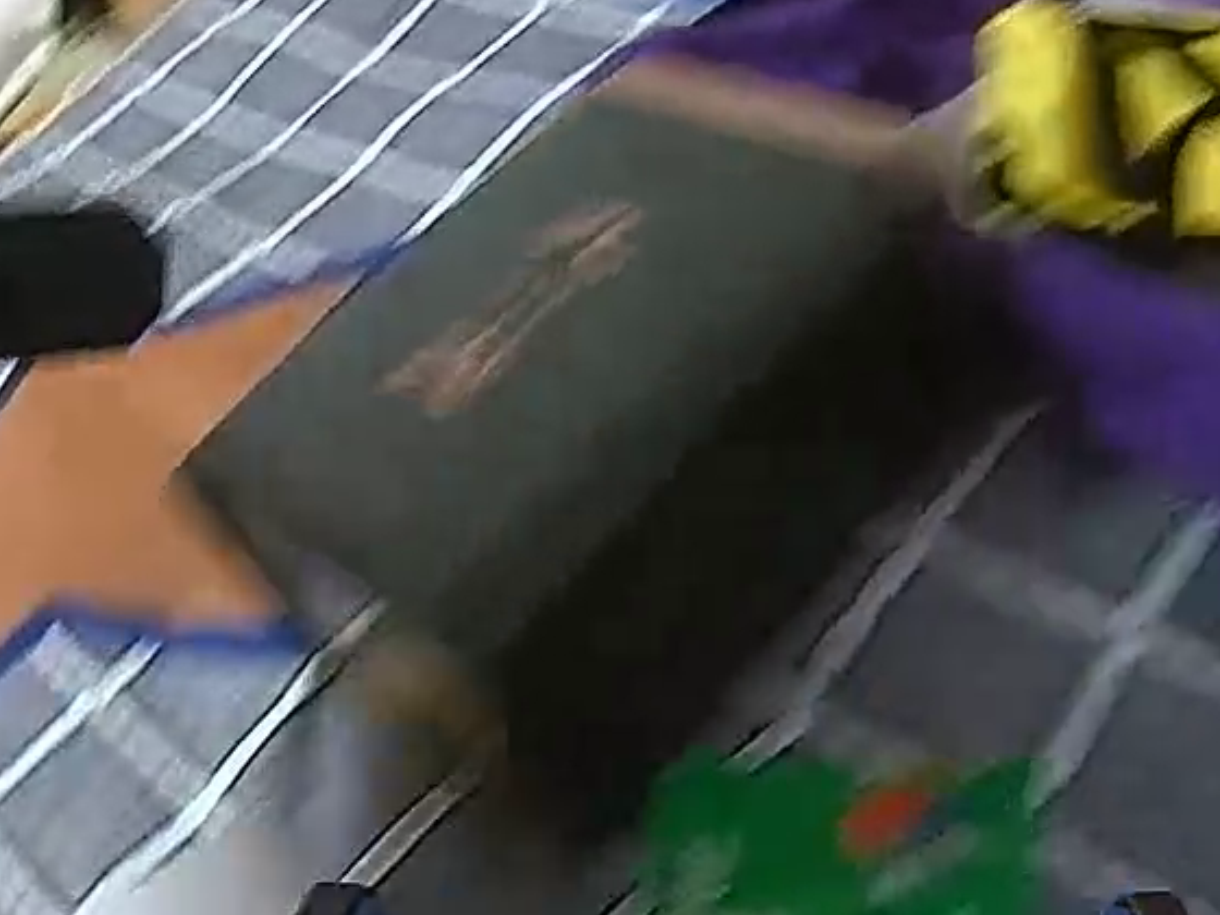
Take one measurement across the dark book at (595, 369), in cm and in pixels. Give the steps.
Real size ≈ 9.0 cm
Edge pixels: (444, 218), (816, 589)
Apparent size = √((816 - 444)² + (589 - 218)²) = 525 px
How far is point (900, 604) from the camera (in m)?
0.23
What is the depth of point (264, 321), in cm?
32.2
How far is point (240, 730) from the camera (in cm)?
24.6
